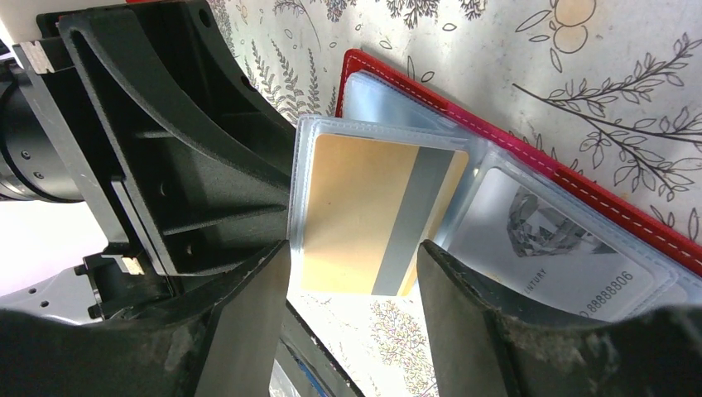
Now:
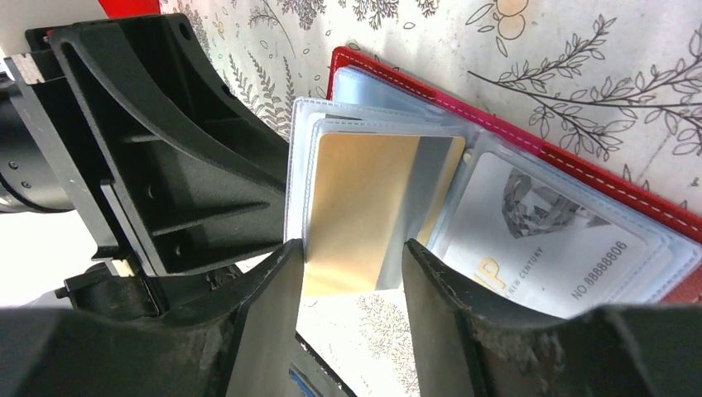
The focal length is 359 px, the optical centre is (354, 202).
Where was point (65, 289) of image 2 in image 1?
[84, 267]
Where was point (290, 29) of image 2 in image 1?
[317, 19]
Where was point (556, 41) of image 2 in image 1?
[624, 60]
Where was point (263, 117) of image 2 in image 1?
[284, 110]
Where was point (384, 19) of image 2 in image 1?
[421, 17]
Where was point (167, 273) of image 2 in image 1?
[178, 273]
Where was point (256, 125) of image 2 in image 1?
[275, 120]
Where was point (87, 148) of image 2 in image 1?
[100, 147]
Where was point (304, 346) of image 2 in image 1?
[314, 340]
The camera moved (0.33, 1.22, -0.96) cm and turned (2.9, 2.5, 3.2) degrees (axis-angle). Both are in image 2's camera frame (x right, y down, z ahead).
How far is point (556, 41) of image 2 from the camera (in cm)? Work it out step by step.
In image 1: (624, 60)
Lens distortion: small
Without the rotation = (624, 60) rotated by (-2.9, -2.5, -3.2) degrees = (588, 71)
Shift in x = 588 - 556 = 32 px
Pixels from centre = 588 - 354 = 234 px
Depth = (focal length * move right - pixels from centre * move ahead) / shift = (359 * 0.33 - 234 * (-0.96)) / 32 = (118.47 - (-224.64)) / 32 = 343.11 / 32 = 10.7 cm
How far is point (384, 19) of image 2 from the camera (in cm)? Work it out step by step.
In image 1: (421, 17)
Lens distortion: small
Without the rotation = (421, 17) rotated by (-2.9, -2.5, -3.2) degrees = (394, 38)
Shift in y = 38 - 19 = 19 px
Pixels from centre = 38 - 202 = -164 px
Depth = (focal length * move down - pixels from centre * move ahead) / shift = (359 * 1.22 - (-164) * (-0.96)) / 19 = (437.98 - 157.44) / 19 = 280.54 / 19 = 14.8 cm
